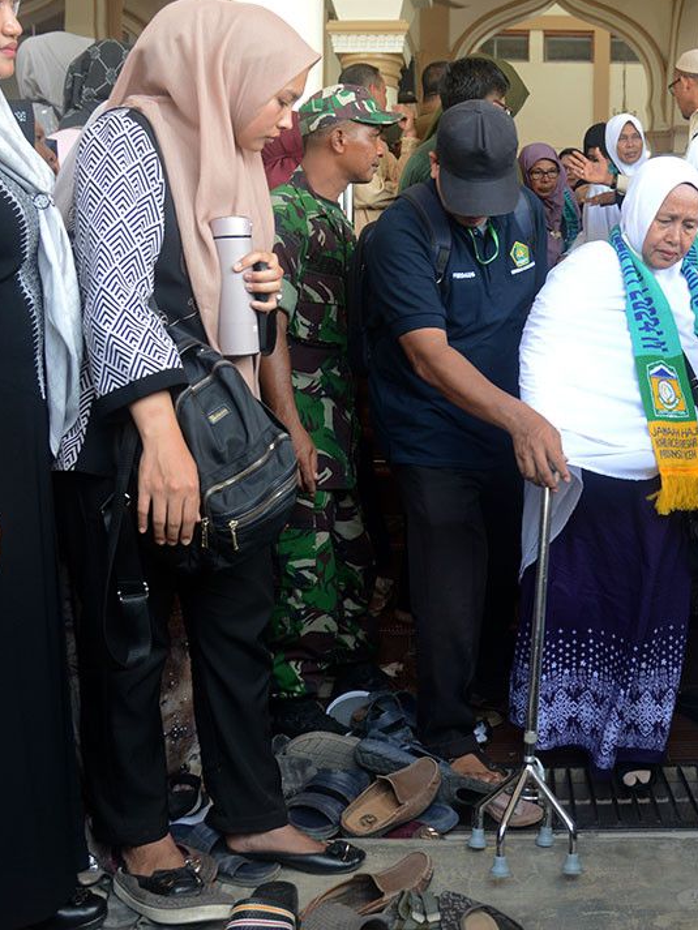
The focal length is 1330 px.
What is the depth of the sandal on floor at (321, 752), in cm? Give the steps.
Endpoints: (285, 746), (354, 755)
True span ≈ 16.9 cm
Span in pixels = sqrt((354 - 285)^2 + (755 - 746)^2) = 70 px
Distance = focal length * true span / span in pixels = 1330 * 16.9 / 70 = 321.1 cm
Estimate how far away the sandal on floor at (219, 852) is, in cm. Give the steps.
Endpoints: (173, 825), (266, 880)
True span ≈ 22.0 cm
Span in pixels = sqrt((266 - 173)^2 + (880 - 825)^2) = 108 px
Distance = focal length * true span / span in pixels = 1330 * 22.0 / 108 = 270.9 cm
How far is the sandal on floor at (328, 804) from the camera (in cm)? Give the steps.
Endpoints: (291, 818), (368, 776)
True span ≈ 19.7 cm
Span in pixels = sqrt((368 - 291)^2 + (818 - 776)^2) = 88 px
Distance = focal length * true span / span in pixels = 1330 * 19.7 / 88 = 297.7 cm
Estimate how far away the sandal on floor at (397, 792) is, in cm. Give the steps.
Endpoints: (340, 824), (442, 775)
True span ≈ 24.9 cm
Span in pixels = sqrt((442 - 340)^2 + (824 - 775)^2) = 113 px
Distance = focal length * true span / span in pixels = 1330 * 24.9 / 113 = 293.1 cm
